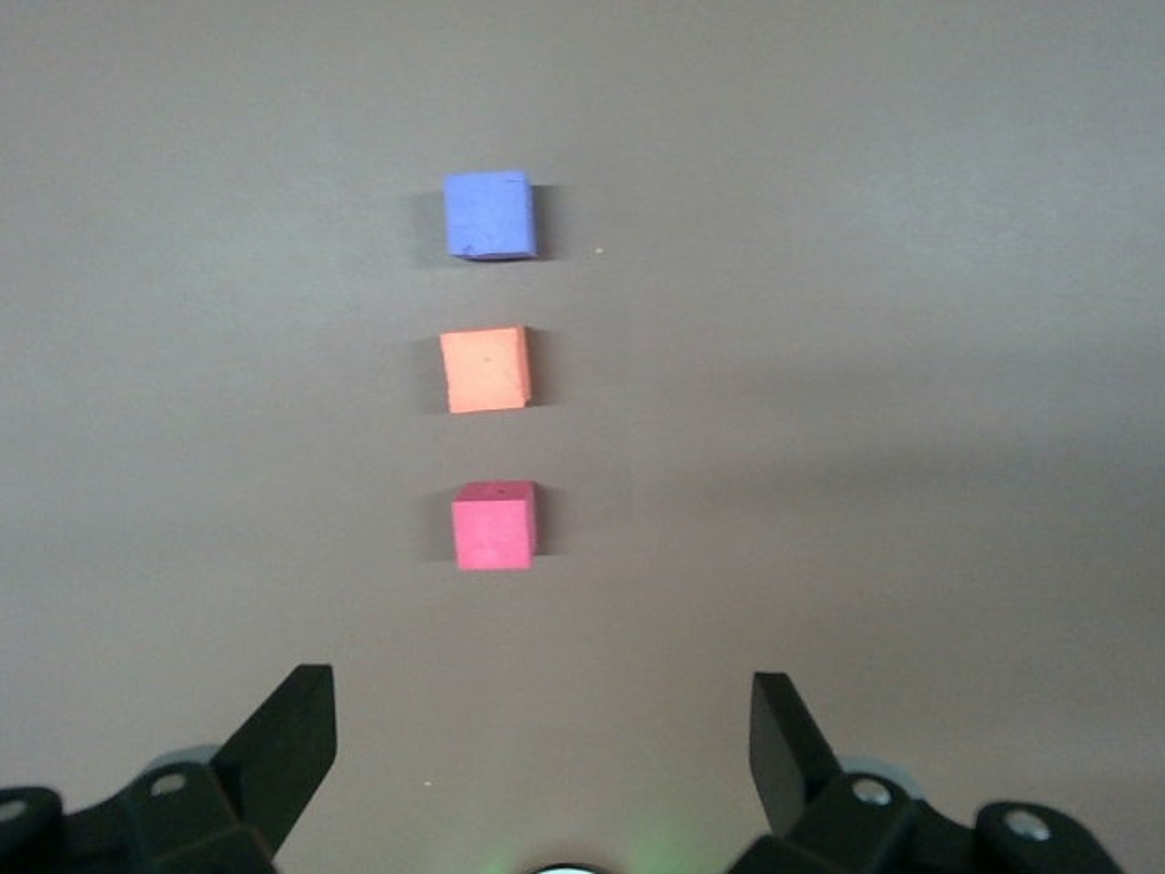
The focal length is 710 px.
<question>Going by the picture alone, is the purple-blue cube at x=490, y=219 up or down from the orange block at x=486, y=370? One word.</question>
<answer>up</answer>
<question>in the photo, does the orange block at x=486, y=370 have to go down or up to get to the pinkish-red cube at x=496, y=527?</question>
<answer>down</answer>
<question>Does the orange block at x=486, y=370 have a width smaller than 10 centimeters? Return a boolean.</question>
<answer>true</answer>
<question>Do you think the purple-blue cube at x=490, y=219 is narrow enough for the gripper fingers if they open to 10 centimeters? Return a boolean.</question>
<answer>true</answer>
